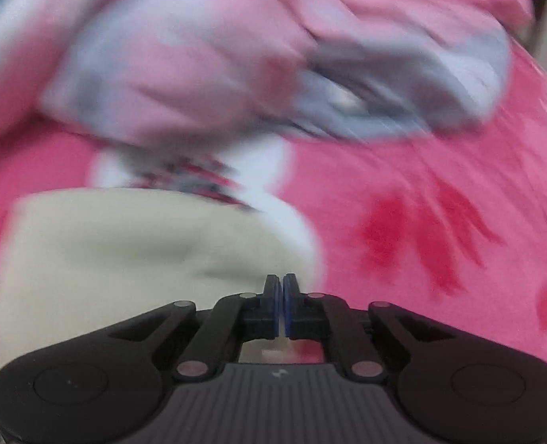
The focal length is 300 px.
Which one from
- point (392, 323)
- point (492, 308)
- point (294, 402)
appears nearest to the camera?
point (294, 402)

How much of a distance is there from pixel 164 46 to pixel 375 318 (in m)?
0.220

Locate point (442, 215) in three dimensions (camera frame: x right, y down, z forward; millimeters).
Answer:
(142, -5, 220)

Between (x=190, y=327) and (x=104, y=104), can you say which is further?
(x=104, y=104)

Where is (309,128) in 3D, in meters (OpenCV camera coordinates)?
(0.029, -0.077, 0.232)

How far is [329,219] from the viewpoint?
0.225 metres

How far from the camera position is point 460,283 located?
19.3cm

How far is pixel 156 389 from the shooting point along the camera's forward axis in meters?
0.049

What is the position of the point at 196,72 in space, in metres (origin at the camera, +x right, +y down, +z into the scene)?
(-0.056, -0.107, 0.186)

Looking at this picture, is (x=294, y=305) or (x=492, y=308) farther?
(x=492, y=308)

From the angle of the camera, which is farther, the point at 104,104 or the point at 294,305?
the point at 104,104

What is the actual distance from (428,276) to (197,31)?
253mm

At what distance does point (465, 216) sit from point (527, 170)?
4.97 inches

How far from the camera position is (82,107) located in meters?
0.211

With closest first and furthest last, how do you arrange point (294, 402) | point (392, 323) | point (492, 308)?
point (294, 402), point (392, 323), point (492, 308)

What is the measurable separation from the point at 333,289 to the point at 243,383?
0.506ft

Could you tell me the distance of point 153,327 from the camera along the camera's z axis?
7.7 centimetres

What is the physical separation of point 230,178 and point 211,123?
0.161 ft

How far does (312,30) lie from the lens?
20.1cm

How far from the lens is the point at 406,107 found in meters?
0.224

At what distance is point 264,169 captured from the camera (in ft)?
0.787

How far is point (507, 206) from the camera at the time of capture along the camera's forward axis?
21.8cm

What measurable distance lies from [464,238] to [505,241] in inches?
1.89
